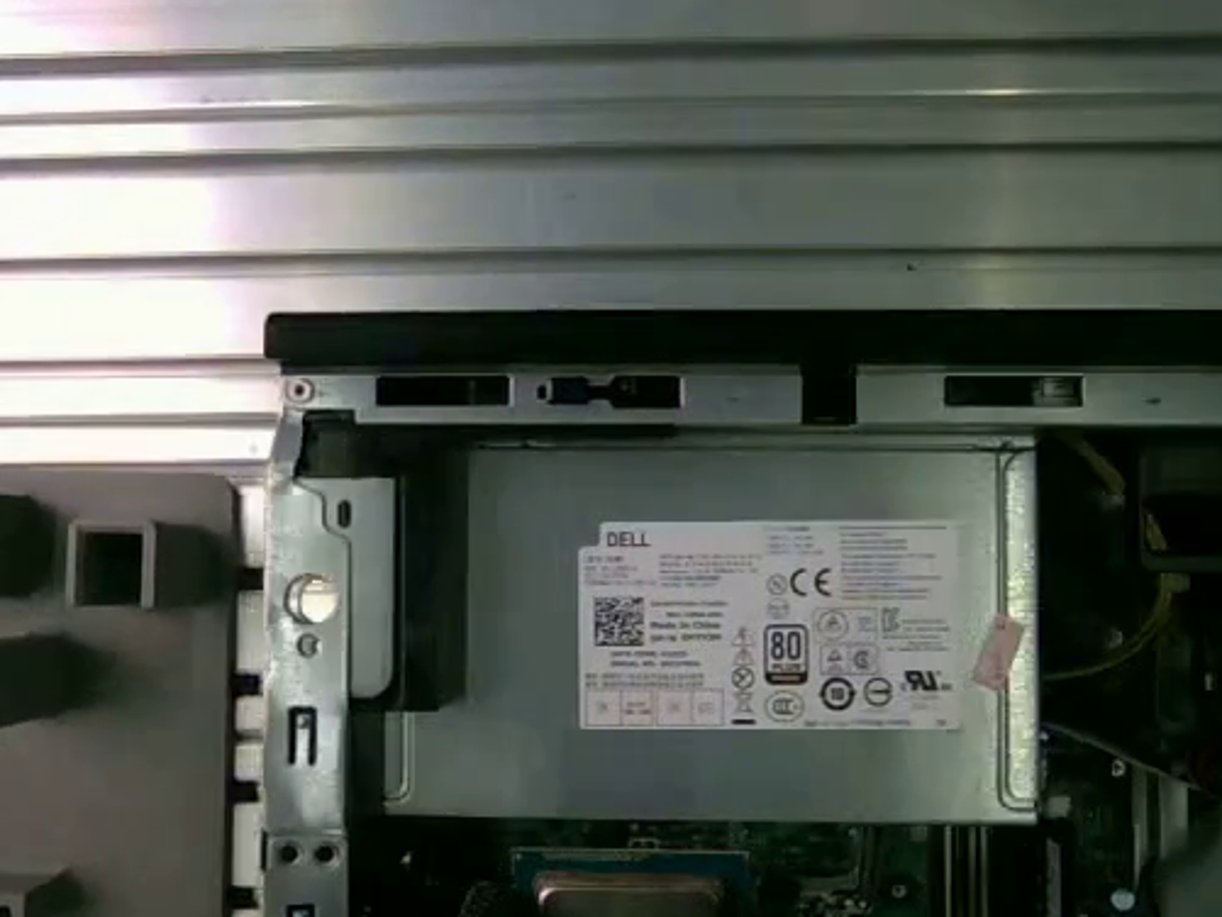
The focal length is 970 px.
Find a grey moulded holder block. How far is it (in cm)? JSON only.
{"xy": [123, 564], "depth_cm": 34.2}
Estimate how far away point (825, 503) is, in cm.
19.8
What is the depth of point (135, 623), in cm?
35.9
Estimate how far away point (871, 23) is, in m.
0.36
